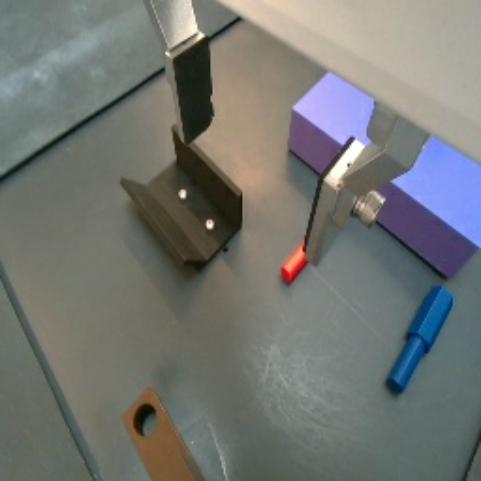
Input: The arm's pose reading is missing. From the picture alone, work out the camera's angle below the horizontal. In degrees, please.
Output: 57 deg
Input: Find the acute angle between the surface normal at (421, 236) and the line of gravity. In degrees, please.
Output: 90 deg
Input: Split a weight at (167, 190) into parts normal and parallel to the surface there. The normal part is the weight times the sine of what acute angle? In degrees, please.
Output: 89 deg
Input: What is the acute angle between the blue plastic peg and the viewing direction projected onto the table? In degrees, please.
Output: 44 deg
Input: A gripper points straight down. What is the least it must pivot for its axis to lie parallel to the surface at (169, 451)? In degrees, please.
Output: 87 deg
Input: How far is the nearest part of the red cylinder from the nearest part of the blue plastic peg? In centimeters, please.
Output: 11 centimeters
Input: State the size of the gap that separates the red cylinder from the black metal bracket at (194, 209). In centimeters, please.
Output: 6 centimeters
